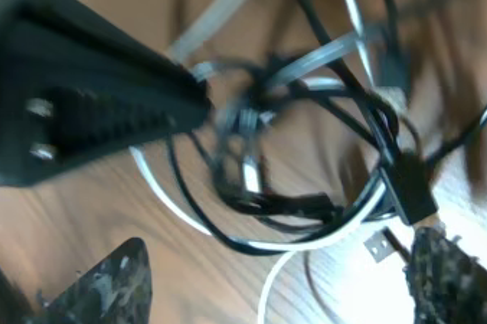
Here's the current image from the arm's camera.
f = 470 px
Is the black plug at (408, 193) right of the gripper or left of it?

Going by the photo, right.

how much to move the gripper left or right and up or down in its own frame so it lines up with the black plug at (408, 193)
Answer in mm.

It's 53 millimeters right and 31 millimeters down.

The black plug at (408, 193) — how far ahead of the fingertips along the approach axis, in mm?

Around 79 millimeters to go.

